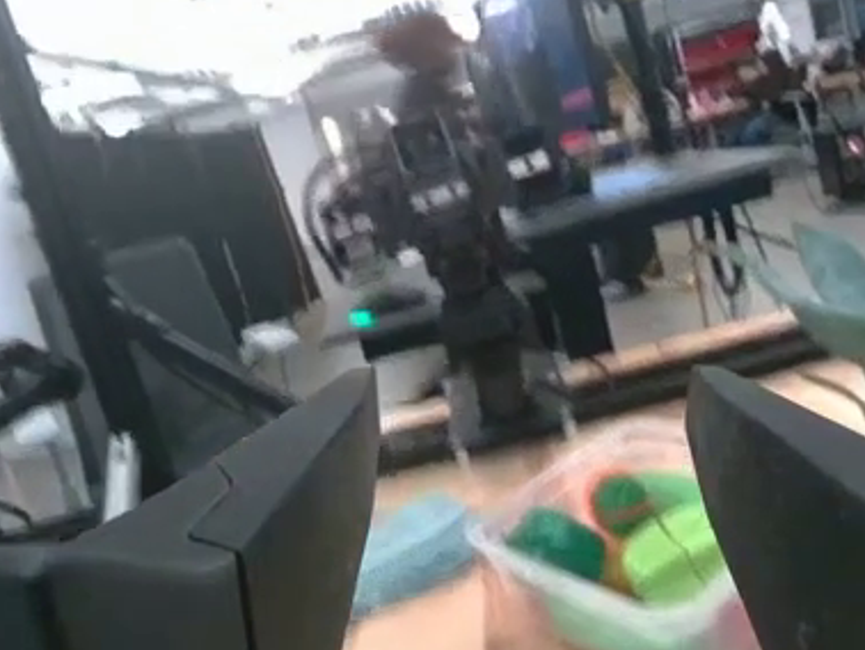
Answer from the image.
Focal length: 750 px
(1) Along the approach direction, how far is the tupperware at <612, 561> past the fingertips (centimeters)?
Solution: Roughly 24.1 centimeters.
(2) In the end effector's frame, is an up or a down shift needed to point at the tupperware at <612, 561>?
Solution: The gripper should go down.
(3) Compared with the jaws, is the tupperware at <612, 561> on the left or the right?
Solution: Looks like right.
